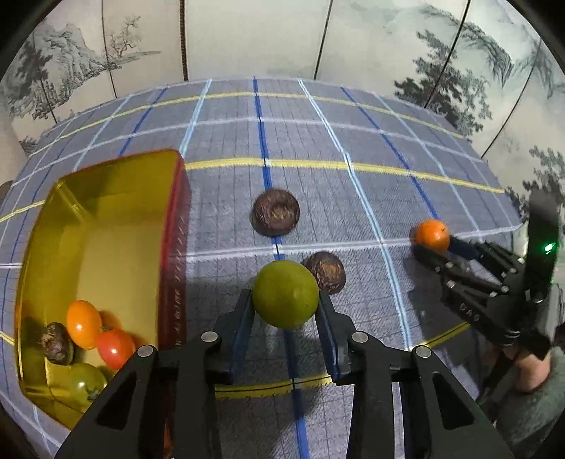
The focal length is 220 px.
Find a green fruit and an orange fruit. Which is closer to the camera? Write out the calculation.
Green fruit: at (285, 289), depth ≈ 9.8 cm
Orange fruit: at (432, 233), depth ≈ 18.1 cm
Depths: 9.8 < 18.1
Closer to the camera: green fruit
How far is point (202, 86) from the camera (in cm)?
35.5
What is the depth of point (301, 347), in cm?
14.4
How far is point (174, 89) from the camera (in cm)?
34.8
